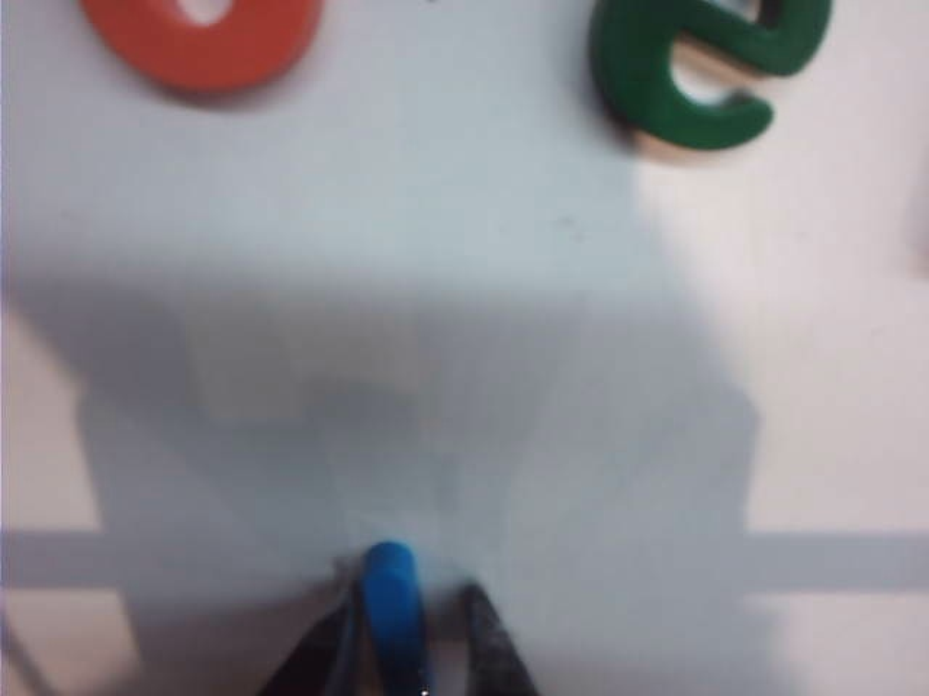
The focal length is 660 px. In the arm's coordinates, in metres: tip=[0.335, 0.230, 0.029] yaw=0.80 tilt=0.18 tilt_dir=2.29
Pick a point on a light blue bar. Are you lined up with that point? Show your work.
Light blue bar: pixel (391, 595)
Spot straight below the gripper: (411, 602)
Offset right in the image ≈ -0.001 m
Offset up in the image ≈ 0.012 m
Image right, in the arm's axes = (cos(yaw), sin(yaw)) = (cos(0.80), sin(0.80)) = (0.697, 0.717)
Image up, in the arm's axes = (-sin(yaw), cos(yaw)) = (-0.717, 0.697)
Move = offset right * image right + offset up * image up = -0.001 * (0.697, 0.717) + 0.012 * (-0.717, 0.697) = (-0.009, 0.008) m
Target = tip + move = (0.335, 0.230) + (-0.009, 0.008) = (0.326, 0.238) m
Length of the move = sqrt((-0.009)^2 + 0.008^2) = 0.012 m
Lined up (within 0.02 m)? 0.012 < 0.02, so yes
